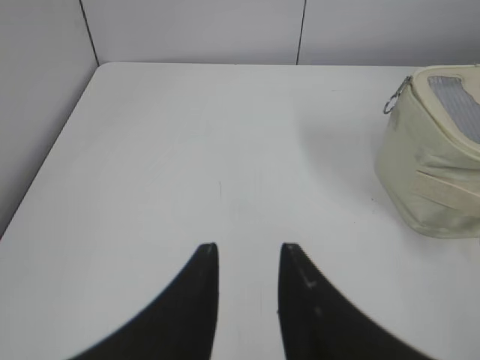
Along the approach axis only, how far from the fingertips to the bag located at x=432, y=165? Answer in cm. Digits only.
24.3
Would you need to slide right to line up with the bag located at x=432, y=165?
Yes.
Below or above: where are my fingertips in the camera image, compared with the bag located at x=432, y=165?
Below.
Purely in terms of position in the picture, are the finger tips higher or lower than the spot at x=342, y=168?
Lower.
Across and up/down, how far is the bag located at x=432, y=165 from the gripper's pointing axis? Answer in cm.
right 18.4, down 5.3
